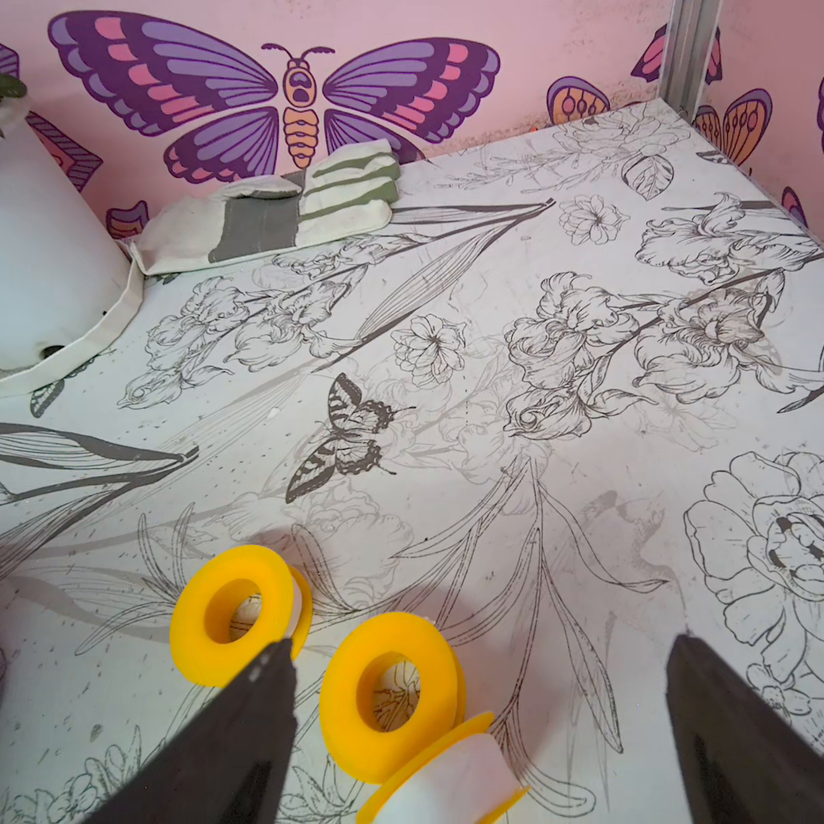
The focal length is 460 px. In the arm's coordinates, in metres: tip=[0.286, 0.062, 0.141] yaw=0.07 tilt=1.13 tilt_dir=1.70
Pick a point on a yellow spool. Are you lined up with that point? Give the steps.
Yellow spool: pixel (394, 636)
Where the gripper would land if lowered vertically: (523, 732)
Error right in the image ≈ -0.054 m
Error up in the image ≈ 0.031 m
Image right, in the arm's axes = (cos(yaw), sin(yaw)) = (cos(0.07), sin(0.07)) = (0.998, 0.070)
Image up, in the arm's axes = (-sin(yaw), cos(yaw)) = (-0.070, 0.998)
Move = error right * image right + error up * image up = -0.054 * (0.998, 0.070) + 0.031 * (-0.070, 0.998) = (-0.056, 0.027) m
Goal = tip + move = (0.286, 0.062) + (-0.056, 0.027) = (0.230, 0.089) m
Distance to move = sqrt((-0.056)^2 + 0.027^2) = 0.062 m
Lined up (within 0.02 m)? 0.062 >= 0.02, so no
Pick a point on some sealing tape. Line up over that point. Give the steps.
Sealing tape: pixel (248, 570)
Where the gripper would land if lowered vertically: (523, 732)
Error right in the image ≈ -0.131 m
Error up in the image ≈ 0.060 m
Image right, in the arm's axes = (cos(yaw), sin(yaw)) = (cos(0.07), sin(0.07)) = (0.998, 0.070)
Image up, in the arm's axes = (-sin(yaw), cos(yaw)) = (-0.070, 0.998)
Move = error right * image right + error up * image up = -0.131 * (0.998, 0.070) + 0.060 * (-0.070, 0.998) = (-0.135, 0.051) m
Goal = tip + move = (0.286, 0.062) + (-0.135, 0.051) = (0.151, 0.113) m
Distance to move = sqrt((-0.135)^2 + 0.051^2) = 0.144 m
Lined up before the move (within 0.02 m)? 0.144 >= 0.02, so no
